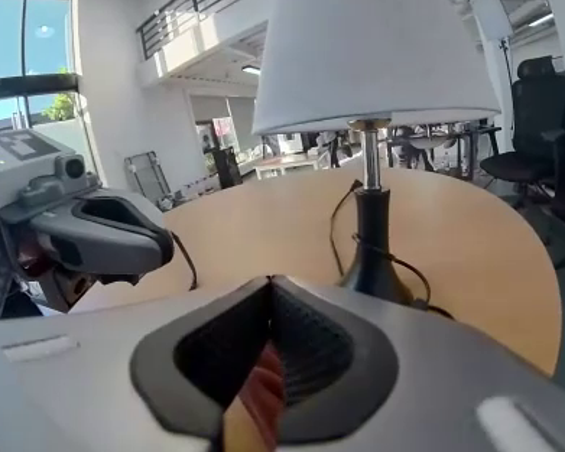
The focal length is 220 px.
### camera to the spot at (373, 273) distance pls
Answer in cm. Roughly is fine. Just the number.
21

### Estimate how far the spot at (328, 201) lies from the spot at (165, 106) in the physical scene. Answer in cm. Roughly is fine. Just the number.
452

### What depth would a depth sensor at the camera report for the spot at (324, 228)? Answer in cm. Roughly is fine. Just the number.
44

### Say whether the spot at (165, 106) sits closer to the lens than the spot at (382, 233) does.
No

### Do you think the spot at (135, 171) or the spot at (328, 201) is closer to the camera?
spot at (328, 201)

